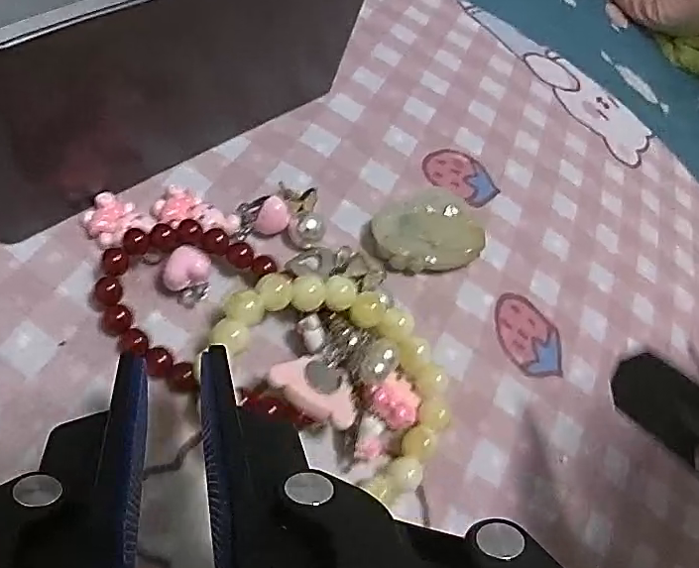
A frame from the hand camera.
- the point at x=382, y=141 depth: 22.7 centimetres
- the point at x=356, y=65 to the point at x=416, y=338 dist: 12.7 centimetres
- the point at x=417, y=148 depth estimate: 23.2 centimetres
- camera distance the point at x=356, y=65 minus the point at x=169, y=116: 8.4 centimetres
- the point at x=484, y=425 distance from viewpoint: 17.8 centimetres
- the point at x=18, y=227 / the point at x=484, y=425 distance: 14.5 centimetres
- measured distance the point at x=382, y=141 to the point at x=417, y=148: 1.5 centimetres
